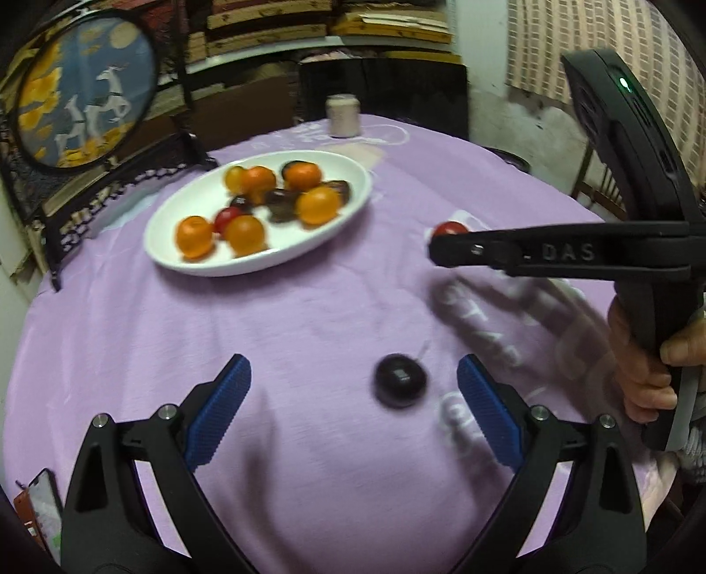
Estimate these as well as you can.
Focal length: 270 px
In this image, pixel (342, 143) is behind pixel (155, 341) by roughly 0.298 m.
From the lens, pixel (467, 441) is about 0.117 m away.
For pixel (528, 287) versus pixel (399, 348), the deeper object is pixel (528, 287).
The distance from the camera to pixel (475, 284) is 0.199 m.
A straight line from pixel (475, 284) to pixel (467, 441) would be 0.122 m long.
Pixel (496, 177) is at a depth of 0.327 m.
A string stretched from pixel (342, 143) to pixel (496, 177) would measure 0.288 m.
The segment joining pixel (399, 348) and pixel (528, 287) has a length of 0.124 m.
